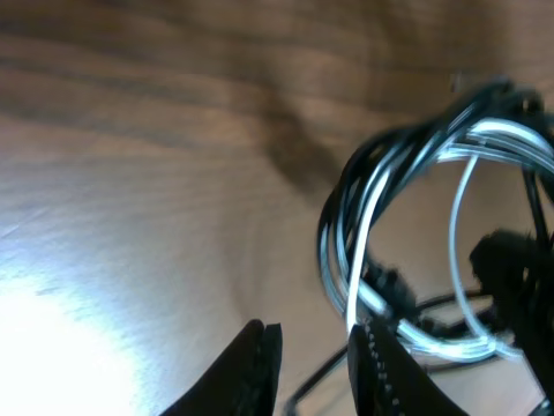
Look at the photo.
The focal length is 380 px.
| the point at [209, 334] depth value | 20.5 centimeters |
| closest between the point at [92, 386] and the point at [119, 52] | the point at [119, 52] |
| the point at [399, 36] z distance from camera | 22.9 centimeters |
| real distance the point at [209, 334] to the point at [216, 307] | 1.5 centimeters |
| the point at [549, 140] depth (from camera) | 12.3 centimeters |
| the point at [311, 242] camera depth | 22.8 centimeters |
